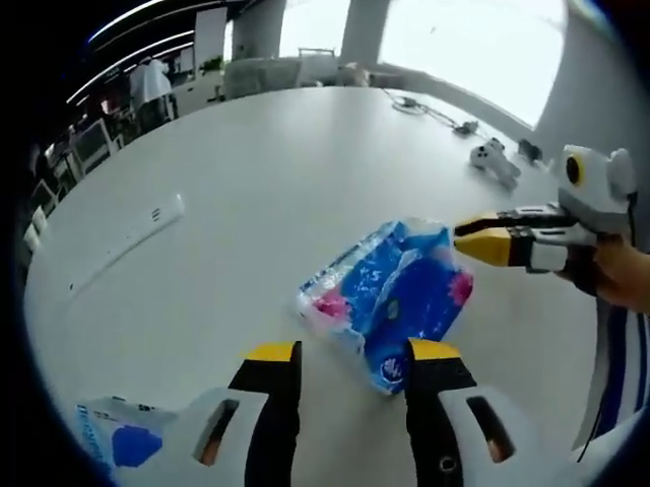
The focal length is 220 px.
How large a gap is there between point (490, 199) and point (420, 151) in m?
0.163

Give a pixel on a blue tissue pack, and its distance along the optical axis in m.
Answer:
(390,294), 0.141 m

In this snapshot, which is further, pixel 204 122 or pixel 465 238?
pixel 204 122

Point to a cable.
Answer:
(408, 102)

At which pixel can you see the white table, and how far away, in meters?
(254,172), 0.261 meters

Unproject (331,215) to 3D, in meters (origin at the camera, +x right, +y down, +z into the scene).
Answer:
(-0.015, -0.037, 0.225)

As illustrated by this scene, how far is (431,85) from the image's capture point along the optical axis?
1.443 m

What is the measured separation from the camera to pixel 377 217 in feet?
0.765

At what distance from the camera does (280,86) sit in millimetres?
945

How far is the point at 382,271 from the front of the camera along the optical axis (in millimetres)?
174

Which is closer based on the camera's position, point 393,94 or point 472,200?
point 472,200

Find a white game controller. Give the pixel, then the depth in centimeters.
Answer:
(493, 160), 36.9 centimeters

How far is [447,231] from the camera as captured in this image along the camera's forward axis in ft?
0.577

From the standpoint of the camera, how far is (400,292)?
15.2cm

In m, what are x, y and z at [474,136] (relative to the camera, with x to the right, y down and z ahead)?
(0.470, -0.419, 0.604)

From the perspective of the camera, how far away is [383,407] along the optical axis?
11.9 cm

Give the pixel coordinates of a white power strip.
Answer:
[127,244]

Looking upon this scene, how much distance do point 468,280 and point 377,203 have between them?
135mm

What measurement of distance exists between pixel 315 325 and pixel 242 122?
1.562 feet

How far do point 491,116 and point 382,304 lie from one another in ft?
6.552

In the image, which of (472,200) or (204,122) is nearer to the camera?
(472,200)

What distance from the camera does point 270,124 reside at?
383 mm
